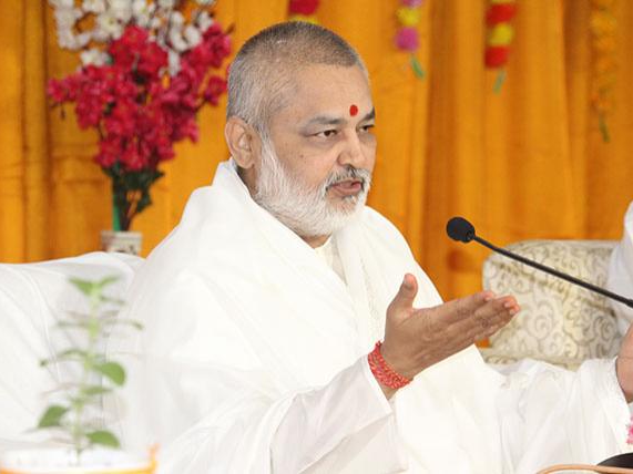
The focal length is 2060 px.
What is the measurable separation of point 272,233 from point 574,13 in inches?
199

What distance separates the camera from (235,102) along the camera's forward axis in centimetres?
439

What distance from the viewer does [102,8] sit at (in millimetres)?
5925

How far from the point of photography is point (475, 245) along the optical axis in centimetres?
819

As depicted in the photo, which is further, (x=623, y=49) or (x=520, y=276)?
(x=623, y=49)

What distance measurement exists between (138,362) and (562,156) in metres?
4.93

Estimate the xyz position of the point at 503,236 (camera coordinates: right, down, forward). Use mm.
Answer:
(769, -2, 8457)

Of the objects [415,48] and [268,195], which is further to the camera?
[415,48]

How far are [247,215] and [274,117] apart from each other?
30 cm

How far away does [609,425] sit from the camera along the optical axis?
12.5 feet

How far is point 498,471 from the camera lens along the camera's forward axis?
13.6ft

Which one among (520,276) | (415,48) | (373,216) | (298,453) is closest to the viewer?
(298,453)

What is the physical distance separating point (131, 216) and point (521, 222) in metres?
2.75

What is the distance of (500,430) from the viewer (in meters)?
4.25

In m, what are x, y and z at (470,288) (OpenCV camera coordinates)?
(0.61, 0.21, 8.20)

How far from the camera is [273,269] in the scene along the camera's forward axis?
393 centimetres

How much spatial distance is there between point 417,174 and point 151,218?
1.61m

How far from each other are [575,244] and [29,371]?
126 inches

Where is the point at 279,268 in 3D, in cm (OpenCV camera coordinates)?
(-7, 6, 395)

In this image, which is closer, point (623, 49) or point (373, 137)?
point (373, 137)

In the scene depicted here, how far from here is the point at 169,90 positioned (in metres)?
5.94

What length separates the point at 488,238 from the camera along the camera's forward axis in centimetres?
833

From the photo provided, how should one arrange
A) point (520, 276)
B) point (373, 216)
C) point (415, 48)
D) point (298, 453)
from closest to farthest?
point (298, 453), point (373, 216), point (520, 276), point (415, 48)
